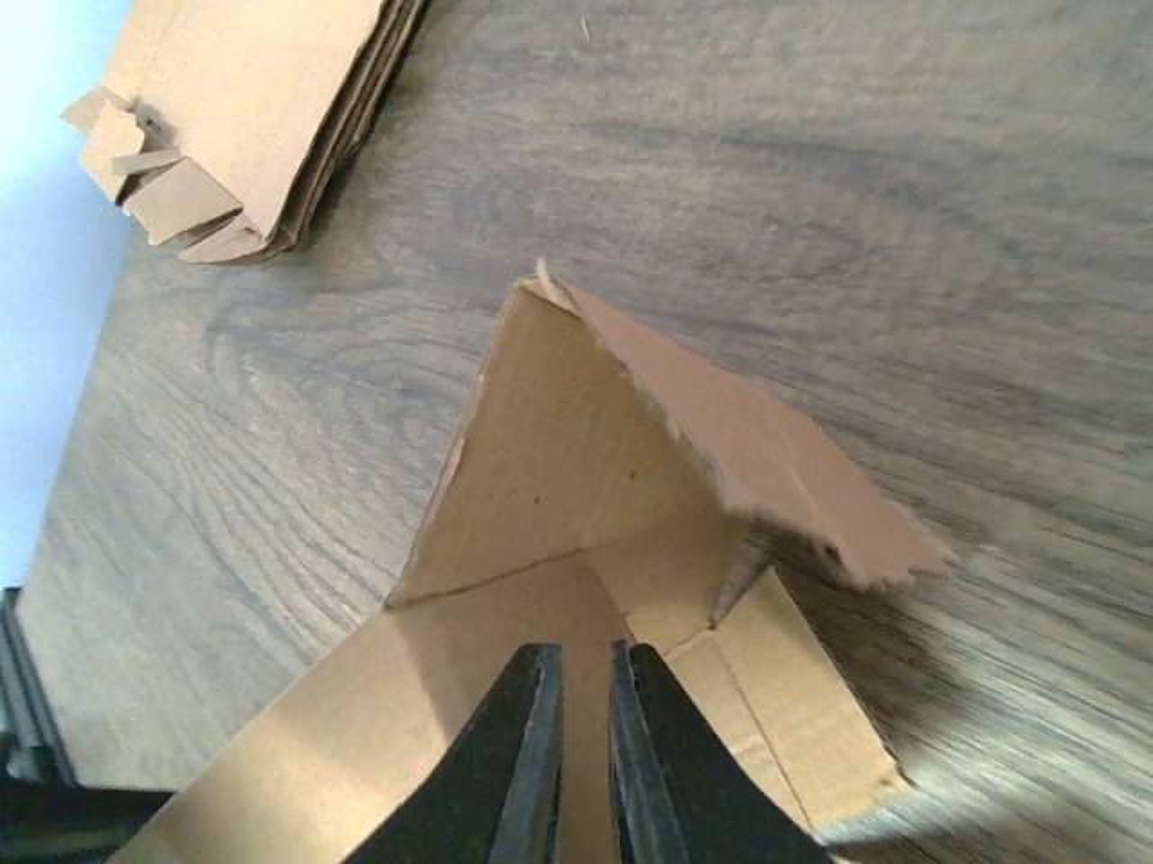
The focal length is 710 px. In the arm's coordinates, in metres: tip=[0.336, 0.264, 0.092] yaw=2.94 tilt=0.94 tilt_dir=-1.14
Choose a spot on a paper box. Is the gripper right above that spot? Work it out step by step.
Paper box: pixel (622, 481)
Going straight down, the gripper lands at: (810, 665)
Offset right in the picture ≈ -0.010 m
Offset up in the picture ≈ 0.033 m
Picture right, in the arm's axes = (cos(yaw), sin(yaw)) = (cos(2.94), sin(2.94)) = (-0.980, 0.200)
Picture up, in the arm's axes = (-sin(yaw), cos(yaw)) = (-0.200, -0.980)
Move = offset right × picture right + offset up × picture up = -0.010 × (-0.980, 0.200) + 0.033 × (-0.200, -0.980) = (0.003, -0.034) m
New position = tip + move = (0.336, 0.264) + (0.003, -0.034) = (0.339, 0.230) m
Distance to move = √(0.003² + (-0.034)²) = 0.034 m
Lined up (within 0.02 m)? 0.034 ≥ 0.02, so no
